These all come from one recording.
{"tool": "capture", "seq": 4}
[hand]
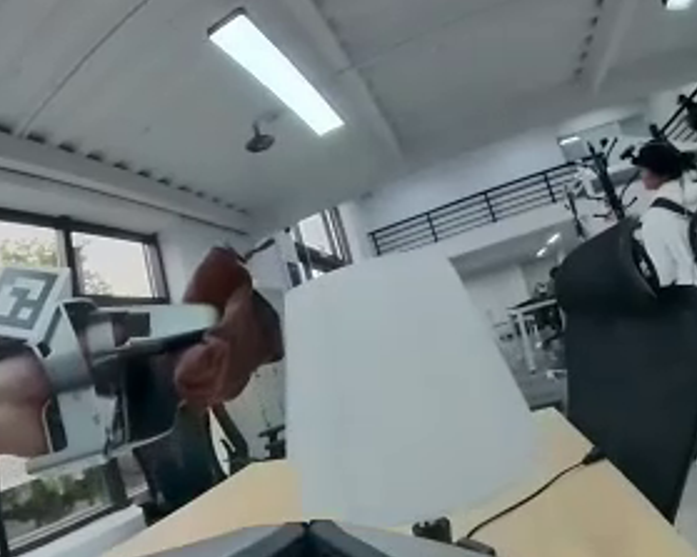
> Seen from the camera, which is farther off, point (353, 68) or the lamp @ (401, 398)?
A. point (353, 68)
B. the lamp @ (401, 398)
A
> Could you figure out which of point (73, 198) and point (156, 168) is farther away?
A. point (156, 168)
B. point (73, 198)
A
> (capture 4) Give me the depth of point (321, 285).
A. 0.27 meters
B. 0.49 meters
A
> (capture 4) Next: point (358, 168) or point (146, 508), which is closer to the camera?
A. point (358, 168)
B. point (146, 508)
B
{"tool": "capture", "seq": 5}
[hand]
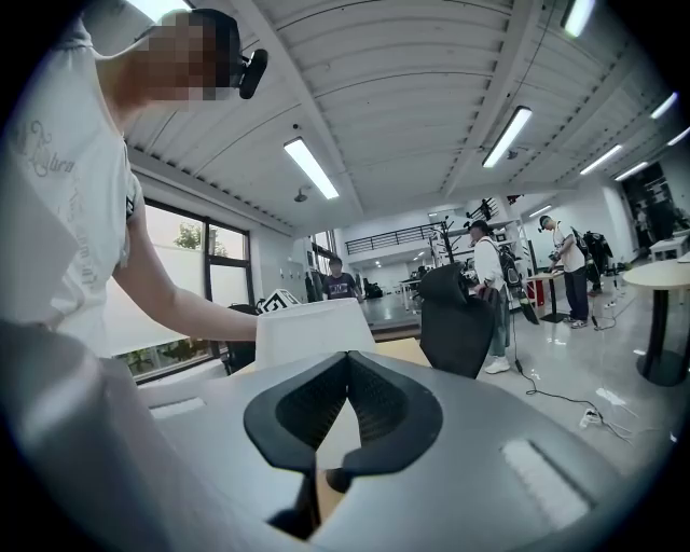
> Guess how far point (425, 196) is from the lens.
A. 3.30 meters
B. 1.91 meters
A
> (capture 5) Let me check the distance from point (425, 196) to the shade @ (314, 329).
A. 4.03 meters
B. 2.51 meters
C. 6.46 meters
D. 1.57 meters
A
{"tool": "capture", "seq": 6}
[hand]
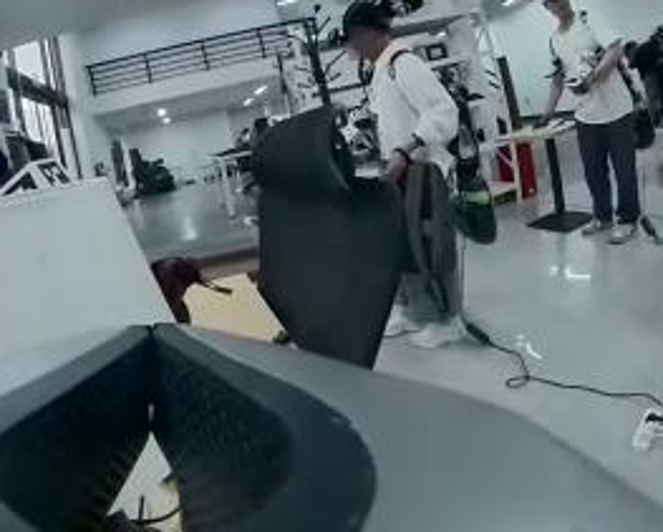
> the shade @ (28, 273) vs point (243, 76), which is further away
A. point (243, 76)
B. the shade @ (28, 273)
A
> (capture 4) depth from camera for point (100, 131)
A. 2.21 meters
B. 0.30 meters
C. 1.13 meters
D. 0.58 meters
A
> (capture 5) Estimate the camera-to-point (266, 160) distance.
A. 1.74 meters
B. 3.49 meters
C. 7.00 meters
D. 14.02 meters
A
